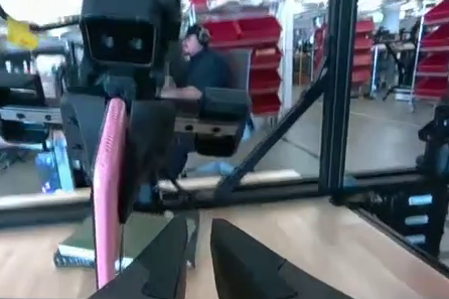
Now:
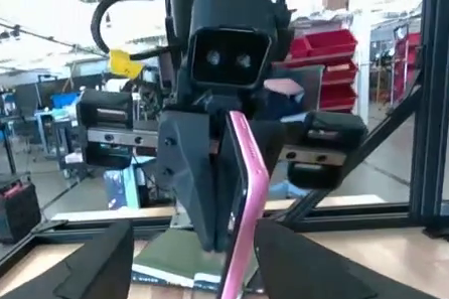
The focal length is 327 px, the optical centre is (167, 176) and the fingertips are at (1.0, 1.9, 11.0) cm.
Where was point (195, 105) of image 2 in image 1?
[96, 84]
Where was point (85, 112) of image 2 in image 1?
out of view
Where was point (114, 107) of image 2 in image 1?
[23, 86]
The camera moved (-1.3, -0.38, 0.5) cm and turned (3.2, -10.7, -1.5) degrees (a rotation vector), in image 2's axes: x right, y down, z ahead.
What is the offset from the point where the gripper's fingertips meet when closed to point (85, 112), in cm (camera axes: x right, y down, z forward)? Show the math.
Match in image 1: out of view, so can't triangulate
Depth by eye: about 20.9 cm
Right of the camera = (x - centre x) * depth / focal length = (85 - 167) * 20.9 / 327 = -5.2 cm
Down from the camera = (y - centre y) * depth / focal length = (112 - 176) * 20.9 / 327 = -4.1 cm
From the fingertips = (right, down, depth) - fingertips = (-5.2, -4.1, 20.9) - (1.0, 1.9, 11.0) = (-6.2, -6.0, 9.9) cm
If I closed now, would that point be between the fingertips? no
